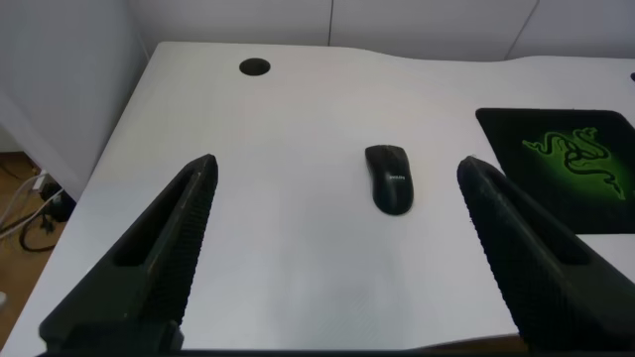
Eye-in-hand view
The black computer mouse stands 34 mm high.
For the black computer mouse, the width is 50 mm.
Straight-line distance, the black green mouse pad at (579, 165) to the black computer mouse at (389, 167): 324 mm.
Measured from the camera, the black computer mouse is 430 mm away.
